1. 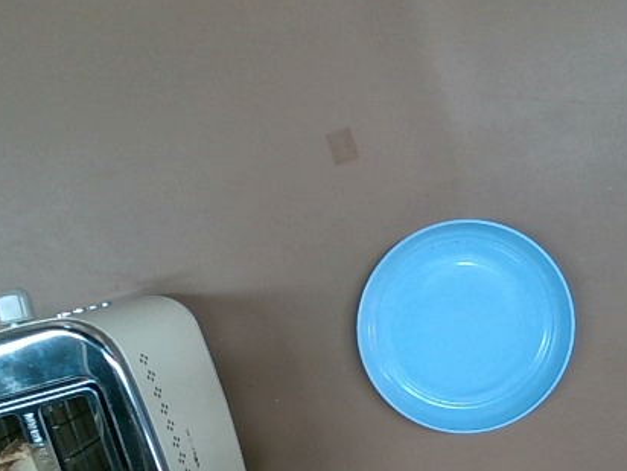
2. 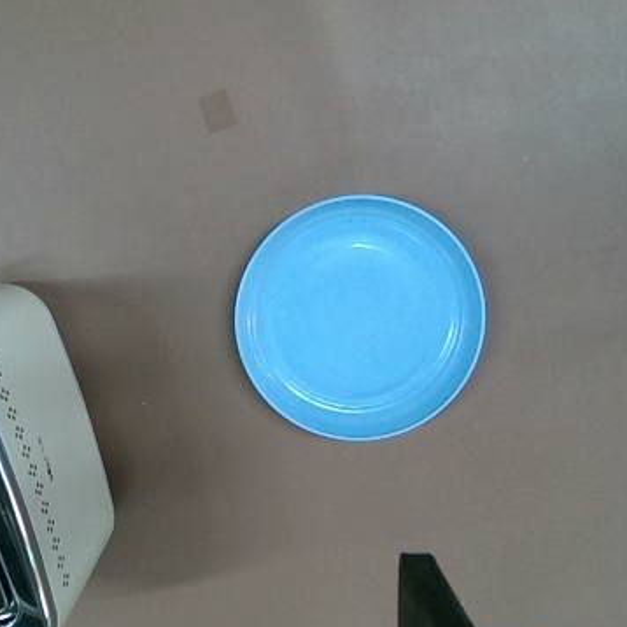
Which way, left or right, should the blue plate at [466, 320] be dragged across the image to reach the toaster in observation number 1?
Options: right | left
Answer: left
